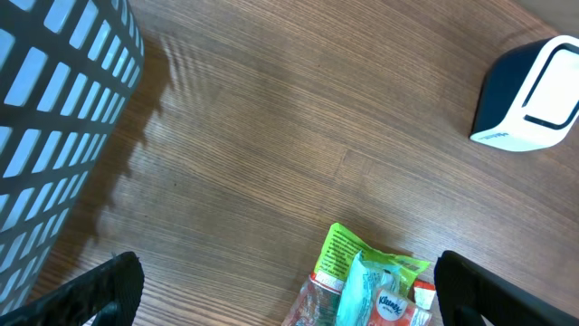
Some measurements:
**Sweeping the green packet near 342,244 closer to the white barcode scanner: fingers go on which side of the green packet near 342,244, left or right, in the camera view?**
Left

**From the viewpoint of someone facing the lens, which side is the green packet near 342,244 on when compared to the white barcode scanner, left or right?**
Right

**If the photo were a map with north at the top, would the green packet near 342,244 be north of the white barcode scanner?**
No

